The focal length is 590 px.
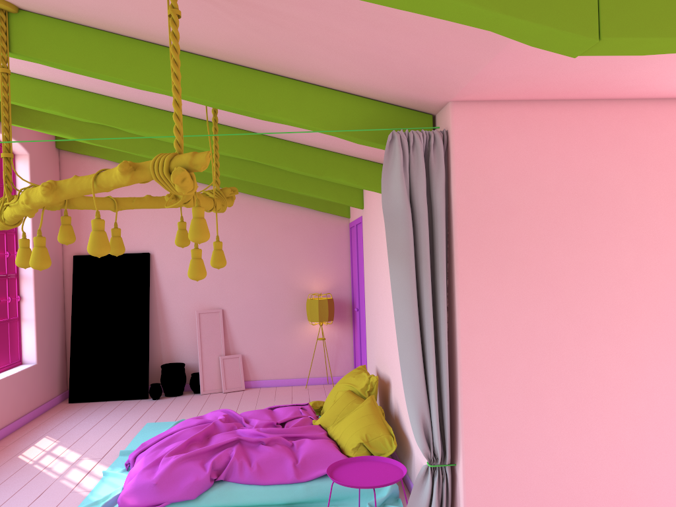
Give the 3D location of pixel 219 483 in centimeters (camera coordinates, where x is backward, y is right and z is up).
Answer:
(-483, -98, -184)

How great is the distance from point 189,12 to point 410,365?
2306 millimetres

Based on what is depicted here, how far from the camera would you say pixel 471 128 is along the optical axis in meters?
3.44

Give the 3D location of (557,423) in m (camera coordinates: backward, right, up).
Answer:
(-3.49, 1.31, -0.97)

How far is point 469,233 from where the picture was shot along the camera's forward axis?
344 cm

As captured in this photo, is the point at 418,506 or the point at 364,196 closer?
the point at 418,506

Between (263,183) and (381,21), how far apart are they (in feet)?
16.5

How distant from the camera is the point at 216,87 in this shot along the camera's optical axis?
3.64m

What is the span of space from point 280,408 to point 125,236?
4347mm

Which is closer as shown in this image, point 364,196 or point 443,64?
point 443,64

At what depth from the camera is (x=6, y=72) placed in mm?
3508

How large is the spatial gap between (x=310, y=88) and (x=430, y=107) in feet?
2.50

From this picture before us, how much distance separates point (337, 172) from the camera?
572 cm

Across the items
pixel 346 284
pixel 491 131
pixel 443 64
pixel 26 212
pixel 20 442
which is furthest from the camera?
pixel 346 284

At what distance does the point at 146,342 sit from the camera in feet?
29.2

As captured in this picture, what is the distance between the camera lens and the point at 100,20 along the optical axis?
3.42 m

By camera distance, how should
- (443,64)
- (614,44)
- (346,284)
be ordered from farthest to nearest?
(346,284) > (443,64) > (614,44)

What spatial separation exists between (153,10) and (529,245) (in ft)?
8.09

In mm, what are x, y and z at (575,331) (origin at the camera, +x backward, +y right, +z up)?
(-3494, 1420, -423)

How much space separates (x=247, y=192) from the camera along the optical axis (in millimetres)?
9174

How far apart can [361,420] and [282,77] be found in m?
3.09

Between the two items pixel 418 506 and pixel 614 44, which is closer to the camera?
pixel 614 44

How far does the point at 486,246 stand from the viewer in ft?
11.3
